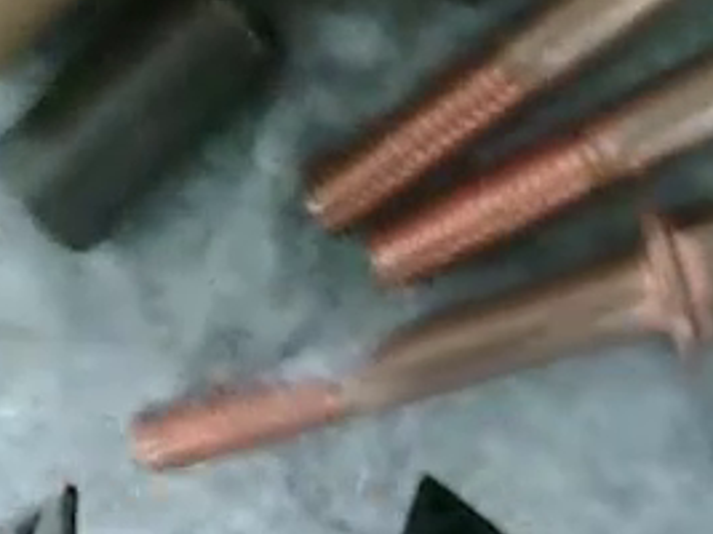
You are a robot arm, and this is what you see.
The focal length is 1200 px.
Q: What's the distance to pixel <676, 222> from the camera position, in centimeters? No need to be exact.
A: I'd estimate 15 centimeters.
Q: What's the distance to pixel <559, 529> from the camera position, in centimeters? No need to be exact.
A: I'd estimate 16 centimeters.
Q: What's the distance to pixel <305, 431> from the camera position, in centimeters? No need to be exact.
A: I'd estimate 16 centimeters.
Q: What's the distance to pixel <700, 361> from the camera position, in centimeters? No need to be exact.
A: I'd estimate 16 centimeters.
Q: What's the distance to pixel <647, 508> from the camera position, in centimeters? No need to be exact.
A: I'd estimate 16 centimeters.
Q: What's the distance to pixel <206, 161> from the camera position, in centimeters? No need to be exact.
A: I'd estimate 17 centimeters.
